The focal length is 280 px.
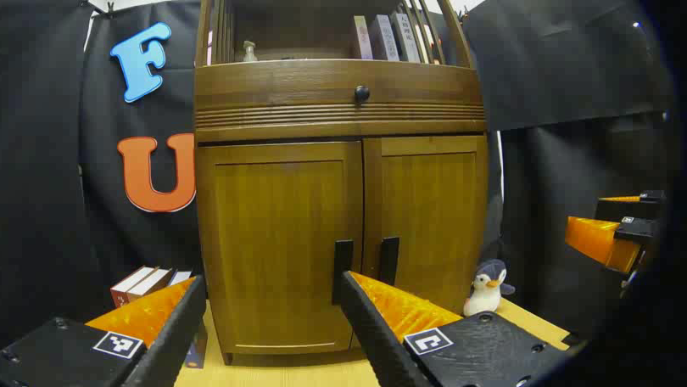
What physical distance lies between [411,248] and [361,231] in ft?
0.361

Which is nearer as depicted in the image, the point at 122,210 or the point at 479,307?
the point at 479,307

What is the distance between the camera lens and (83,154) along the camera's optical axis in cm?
60.2

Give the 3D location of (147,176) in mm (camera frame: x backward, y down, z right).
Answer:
(-715, -44, -632)

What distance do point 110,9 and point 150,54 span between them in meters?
0.399

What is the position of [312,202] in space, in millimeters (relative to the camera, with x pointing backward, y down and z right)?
(-426, 16, -48)

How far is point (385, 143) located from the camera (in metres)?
0.439

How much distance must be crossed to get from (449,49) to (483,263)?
1.035 meters

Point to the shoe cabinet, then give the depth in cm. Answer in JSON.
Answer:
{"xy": [341, 190], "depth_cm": 43.4}

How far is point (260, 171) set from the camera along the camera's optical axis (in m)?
0.398

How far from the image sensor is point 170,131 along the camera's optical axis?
2.382ft

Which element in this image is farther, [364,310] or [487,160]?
[487,160]

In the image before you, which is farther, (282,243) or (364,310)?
(282,243)

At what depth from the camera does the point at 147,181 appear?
0.716 meters

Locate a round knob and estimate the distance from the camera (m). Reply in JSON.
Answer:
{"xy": [362, 94], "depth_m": 0.407}

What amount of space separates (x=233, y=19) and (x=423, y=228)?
0.808m

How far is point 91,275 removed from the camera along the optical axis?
576mm

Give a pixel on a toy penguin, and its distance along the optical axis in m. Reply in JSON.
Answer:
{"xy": [487, 287], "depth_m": 0.600}

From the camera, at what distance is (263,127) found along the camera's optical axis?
38.5 centimetres

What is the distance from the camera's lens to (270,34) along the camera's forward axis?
0.688 metres
